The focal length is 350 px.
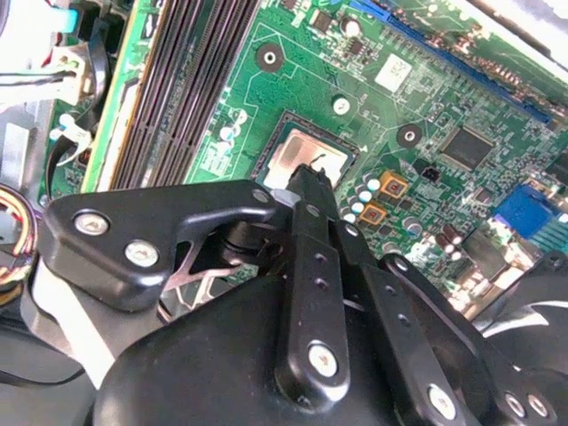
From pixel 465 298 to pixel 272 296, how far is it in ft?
0.594

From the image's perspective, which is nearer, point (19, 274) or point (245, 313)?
point (245, 313)

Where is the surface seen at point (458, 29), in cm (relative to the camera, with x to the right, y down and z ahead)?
(4.9, -5.1, 9.7)

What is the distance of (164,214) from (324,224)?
0.053 metres

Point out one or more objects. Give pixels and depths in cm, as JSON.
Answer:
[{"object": "black fan", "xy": [532, 293], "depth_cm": 14.4}, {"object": "green motherboard", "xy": [426, 79], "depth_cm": 15.6}, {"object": "cpu", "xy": [301, 156], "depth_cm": 16.8}]

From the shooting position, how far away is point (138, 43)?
125 millimetres

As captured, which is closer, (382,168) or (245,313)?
(245,313)

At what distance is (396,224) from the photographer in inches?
7.68

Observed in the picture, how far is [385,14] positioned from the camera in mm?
131

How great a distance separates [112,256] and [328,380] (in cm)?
4.6

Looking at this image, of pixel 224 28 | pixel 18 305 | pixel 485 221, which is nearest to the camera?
pixel 224 28

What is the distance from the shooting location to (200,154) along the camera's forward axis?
0.175 m

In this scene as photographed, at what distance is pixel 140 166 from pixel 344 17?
0.115 meters

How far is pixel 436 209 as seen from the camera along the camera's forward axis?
19.0cm

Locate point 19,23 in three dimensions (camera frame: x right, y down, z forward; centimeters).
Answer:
(-8.1, -5.8, 10.7)

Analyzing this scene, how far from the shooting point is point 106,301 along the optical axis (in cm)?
6.7

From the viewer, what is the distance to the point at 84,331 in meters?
0.064

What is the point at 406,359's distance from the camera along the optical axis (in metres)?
0.074
